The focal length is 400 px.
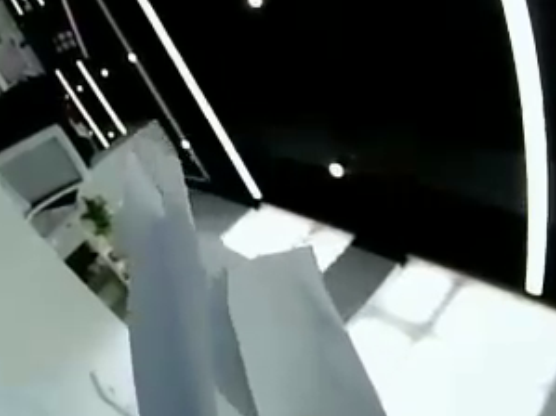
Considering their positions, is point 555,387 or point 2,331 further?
point 555,387

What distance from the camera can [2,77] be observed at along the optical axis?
6.822 ft

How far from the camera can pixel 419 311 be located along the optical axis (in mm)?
3027

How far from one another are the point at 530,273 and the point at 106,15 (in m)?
5.634

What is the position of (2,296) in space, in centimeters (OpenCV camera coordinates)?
(-28.4, 8.5, 32.4)

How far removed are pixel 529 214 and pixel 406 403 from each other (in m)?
1.537

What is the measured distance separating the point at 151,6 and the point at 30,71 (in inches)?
63.60

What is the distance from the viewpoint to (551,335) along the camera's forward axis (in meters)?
2.298

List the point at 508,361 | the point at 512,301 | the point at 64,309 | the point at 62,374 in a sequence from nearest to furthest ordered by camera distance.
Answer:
the point at 62,374
the point at 64,309
the point at 508,361
the point at 512,301

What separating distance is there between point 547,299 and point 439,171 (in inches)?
55.31

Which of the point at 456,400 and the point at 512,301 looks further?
the point at 512,301

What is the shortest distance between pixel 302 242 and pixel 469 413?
2666 mm

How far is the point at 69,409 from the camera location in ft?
0.870

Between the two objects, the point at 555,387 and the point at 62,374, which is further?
the point at 555,387

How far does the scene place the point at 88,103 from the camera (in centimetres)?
627.0

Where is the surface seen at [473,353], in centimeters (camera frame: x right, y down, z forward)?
(145.5, 105.1, 249.5)

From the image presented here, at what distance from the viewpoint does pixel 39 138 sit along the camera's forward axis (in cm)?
125.7

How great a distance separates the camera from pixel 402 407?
239.9cm

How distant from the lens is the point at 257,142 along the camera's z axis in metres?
4.670

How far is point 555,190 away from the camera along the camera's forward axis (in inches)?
88.89

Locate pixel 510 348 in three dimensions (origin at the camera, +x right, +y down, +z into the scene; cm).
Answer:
(172.6, 99.8, 238.7)

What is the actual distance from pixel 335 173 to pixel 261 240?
1707 millimetres

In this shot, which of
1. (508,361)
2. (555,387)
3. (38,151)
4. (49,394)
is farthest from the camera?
(508,361)
